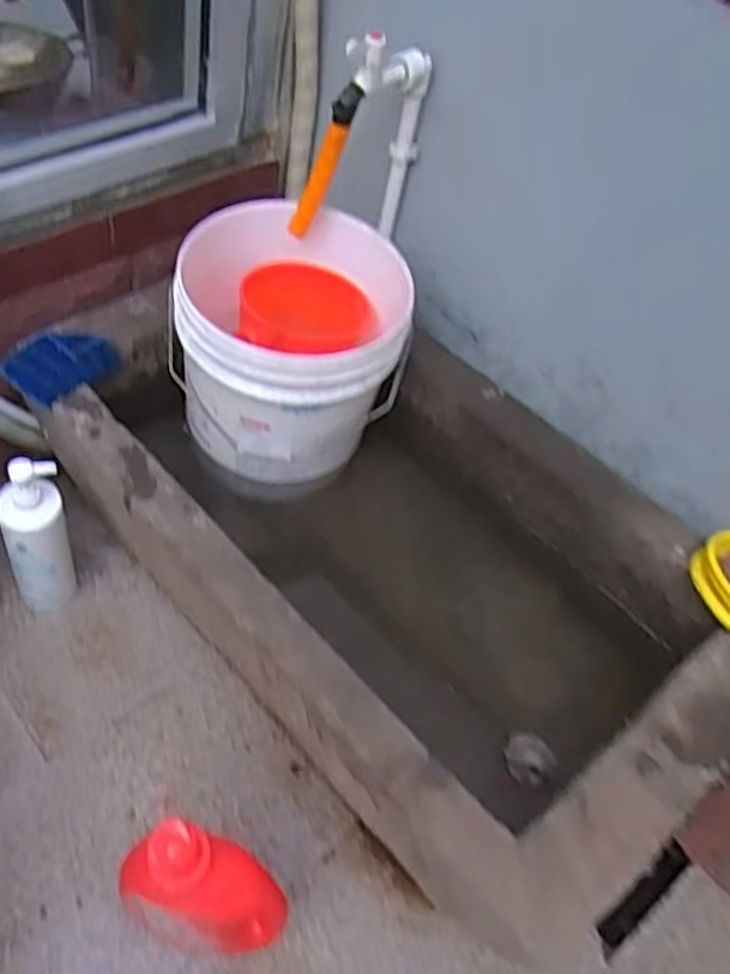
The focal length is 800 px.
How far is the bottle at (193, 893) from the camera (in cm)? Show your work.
Opposite edges: (133, 846), (283, 931)
True size ≈ 18.1 cm
Size in the image = √((283 - 133)² + (931 - 846)²) = 172 px
Depth = focal length × true size / size in the image = 800 × 18.1 / 172 = 84.2 cm
